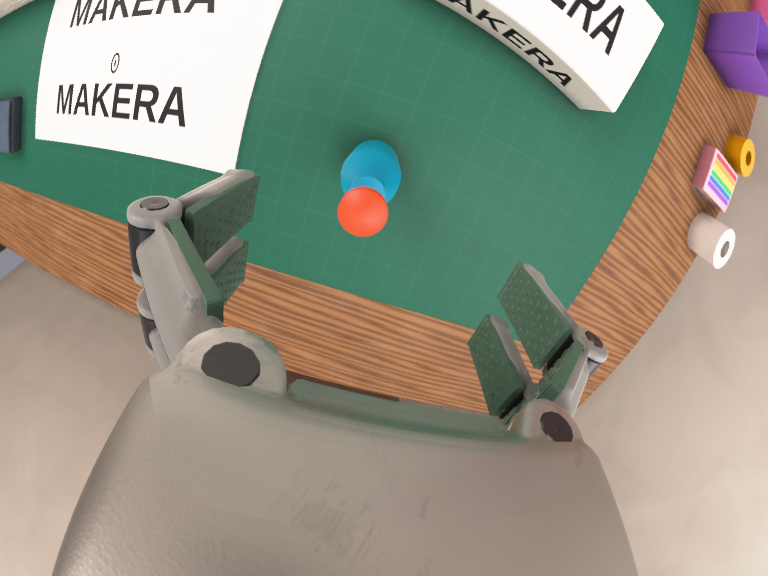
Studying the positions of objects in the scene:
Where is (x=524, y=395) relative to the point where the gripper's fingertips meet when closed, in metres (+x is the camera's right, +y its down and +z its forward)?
(0.055, 0.048, -0.026)

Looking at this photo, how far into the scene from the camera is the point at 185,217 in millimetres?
68

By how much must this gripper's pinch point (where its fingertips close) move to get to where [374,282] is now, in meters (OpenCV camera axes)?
(-0.013, -0.001, 0.382)

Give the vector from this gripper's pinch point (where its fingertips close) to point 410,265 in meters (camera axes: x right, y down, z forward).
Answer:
(0.045, -0.028, 0.365)

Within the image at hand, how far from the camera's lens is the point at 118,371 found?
1161 mm

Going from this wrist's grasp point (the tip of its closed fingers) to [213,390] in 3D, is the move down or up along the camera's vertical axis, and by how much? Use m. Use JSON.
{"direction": "down", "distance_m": 0.020}

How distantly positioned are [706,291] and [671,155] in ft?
3.252

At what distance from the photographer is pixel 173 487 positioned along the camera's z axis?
0.066 feet

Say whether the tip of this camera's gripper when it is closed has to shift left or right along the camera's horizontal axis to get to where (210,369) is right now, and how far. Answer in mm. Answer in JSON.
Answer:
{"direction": "left", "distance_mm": 20}

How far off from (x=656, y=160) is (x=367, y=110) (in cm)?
52.3

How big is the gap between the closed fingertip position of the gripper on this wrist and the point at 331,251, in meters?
0.364

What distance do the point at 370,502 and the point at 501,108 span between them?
460mm

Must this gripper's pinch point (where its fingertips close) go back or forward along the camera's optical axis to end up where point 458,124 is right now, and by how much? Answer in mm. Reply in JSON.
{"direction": "forward", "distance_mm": 245}

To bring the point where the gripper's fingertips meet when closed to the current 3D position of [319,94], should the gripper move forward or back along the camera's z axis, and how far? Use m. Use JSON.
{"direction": "forward", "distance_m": 0.223}

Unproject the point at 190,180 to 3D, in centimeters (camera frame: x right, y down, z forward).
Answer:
(-31.3, -17.4, 40.8)

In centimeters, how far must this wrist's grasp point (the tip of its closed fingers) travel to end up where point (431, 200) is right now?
33.7

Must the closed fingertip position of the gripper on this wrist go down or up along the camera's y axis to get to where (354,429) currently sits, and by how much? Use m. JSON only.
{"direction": "down", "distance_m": 0.025}

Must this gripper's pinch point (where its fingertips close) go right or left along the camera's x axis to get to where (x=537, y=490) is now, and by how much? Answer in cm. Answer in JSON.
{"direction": "right", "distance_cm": 2.4}

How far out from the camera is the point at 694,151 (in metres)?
0.345

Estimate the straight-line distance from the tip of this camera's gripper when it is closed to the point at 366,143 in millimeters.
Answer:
283
